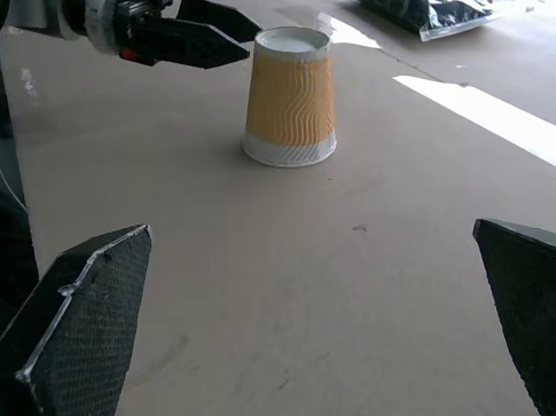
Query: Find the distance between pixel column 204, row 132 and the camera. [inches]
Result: Around 14.5in.
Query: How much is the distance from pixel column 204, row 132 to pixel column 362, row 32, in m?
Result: I get 0.285m.
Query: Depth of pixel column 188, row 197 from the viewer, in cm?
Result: Maybe 30.6cm.
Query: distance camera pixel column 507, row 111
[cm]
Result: That's 39.2cm.
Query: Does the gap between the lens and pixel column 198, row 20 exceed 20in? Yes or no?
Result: No.
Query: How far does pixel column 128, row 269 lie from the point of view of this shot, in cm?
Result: Maybe 9.0cm.
